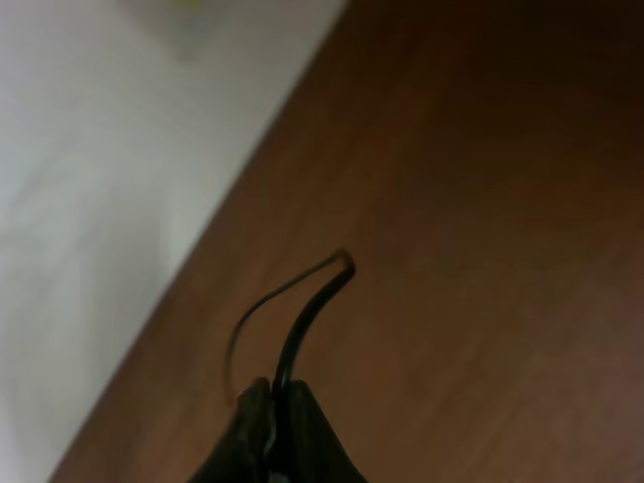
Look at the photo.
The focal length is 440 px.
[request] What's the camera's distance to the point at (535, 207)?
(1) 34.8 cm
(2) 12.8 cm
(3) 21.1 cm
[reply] (1) 34.8 cm
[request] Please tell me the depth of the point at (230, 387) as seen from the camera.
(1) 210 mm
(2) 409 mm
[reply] (2) 409 mm
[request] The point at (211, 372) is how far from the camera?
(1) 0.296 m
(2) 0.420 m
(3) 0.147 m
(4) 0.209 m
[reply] (2) 0.420 m
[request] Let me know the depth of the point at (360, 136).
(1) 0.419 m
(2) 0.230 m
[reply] (1) 0.419 m
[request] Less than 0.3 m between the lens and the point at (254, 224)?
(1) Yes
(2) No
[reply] (2) No
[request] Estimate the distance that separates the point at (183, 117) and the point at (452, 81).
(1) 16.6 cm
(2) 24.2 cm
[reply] (2) 24.2 cm
